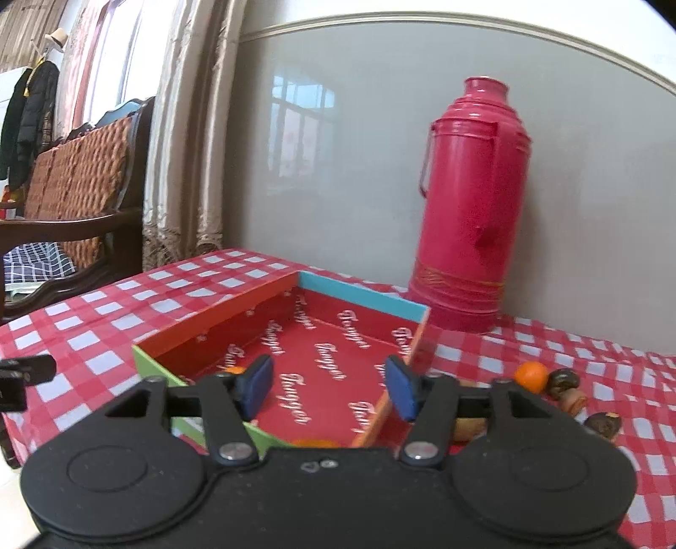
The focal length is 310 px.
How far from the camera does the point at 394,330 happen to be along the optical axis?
360 millimetres

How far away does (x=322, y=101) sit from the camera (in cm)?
57.6

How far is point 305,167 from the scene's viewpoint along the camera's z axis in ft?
2.068

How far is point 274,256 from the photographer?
2.356 ft

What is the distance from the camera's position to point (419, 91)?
489mm

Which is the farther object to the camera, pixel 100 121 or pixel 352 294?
pixel 100 121

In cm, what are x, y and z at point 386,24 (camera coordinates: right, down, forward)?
(11.6, -53.4, 46.8)

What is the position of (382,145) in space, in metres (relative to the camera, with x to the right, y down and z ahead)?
(0.101, -0.266, 0.550)

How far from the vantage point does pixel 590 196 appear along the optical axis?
15.55 inches

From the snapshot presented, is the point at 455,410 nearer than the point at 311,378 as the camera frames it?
Yes

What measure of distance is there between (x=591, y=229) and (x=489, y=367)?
13.61 inches

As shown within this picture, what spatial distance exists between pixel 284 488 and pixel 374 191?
0.582 meters

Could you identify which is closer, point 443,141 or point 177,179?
point 443,141

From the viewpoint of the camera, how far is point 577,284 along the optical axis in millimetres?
441

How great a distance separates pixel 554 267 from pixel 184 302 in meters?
0.608

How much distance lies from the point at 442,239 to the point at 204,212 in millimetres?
531

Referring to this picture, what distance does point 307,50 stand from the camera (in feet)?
1.822

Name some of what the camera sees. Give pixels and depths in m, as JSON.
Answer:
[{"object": "box", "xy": [296, 338], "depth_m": 0.354}]
